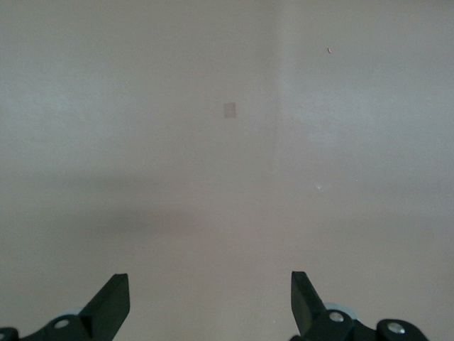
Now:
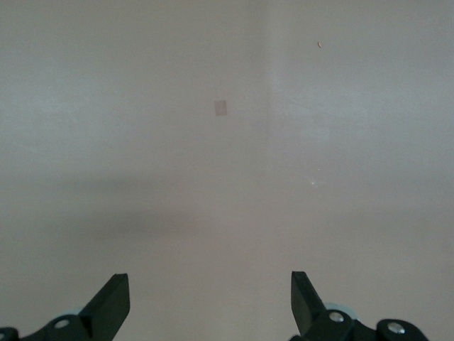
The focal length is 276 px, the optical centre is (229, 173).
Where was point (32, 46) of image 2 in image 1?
[43, 43]
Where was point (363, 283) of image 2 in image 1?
[365, 287]
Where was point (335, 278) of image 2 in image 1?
[338, 281]
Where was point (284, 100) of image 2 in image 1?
[293, 104]
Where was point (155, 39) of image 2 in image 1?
[166, 39]
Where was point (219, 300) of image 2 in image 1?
[222, 301]
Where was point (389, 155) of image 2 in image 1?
[394, 162]
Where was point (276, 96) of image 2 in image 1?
[285, 100]
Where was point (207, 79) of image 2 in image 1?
[217, 81]
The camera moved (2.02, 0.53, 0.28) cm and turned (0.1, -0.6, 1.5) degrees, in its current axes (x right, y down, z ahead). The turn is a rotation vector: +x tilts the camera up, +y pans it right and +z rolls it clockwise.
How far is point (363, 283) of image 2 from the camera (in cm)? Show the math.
In image 1: (365, 287)
Lens distortion: small
Without the rotation = (365, 287) rotated by (-0.1, 0.6, -1.5) degrees = (372, 285)
Parallax in x = 372 − 363 = 9 px, too small to triangulate
Depth ≈ 61.0 cm
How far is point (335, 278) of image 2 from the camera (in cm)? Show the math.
In image 1: (338, 281)
Lens distortion: small
Without the rotation = (338, 281) rotated by (-0.1, 0.6, -1.5) degrees = (344, 279)
Parallax in x = 344 − 335 = 9 px, too small to triangulate
Depth ≈ 60.7 cm
